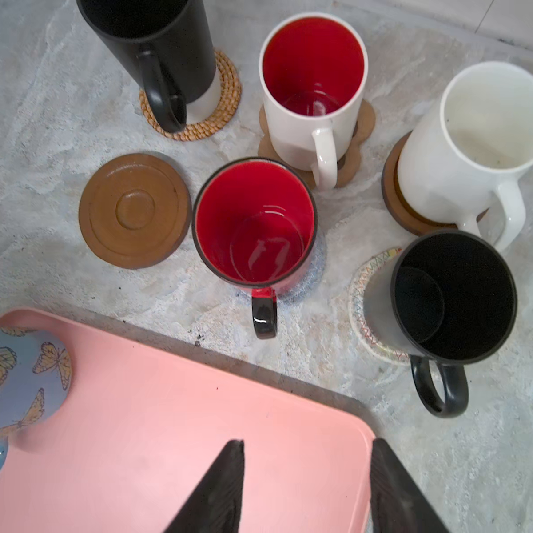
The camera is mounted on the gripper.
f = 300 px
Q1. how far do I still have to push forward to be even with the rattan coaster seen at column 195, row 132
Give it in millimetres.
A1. 288 millimetres forward.

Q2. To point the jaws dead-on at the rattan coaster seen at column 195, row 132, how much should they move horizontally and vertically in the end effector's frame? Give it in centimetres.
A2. The gripper should go 10.6 centimetres to the left and 8.2 centimetres up.

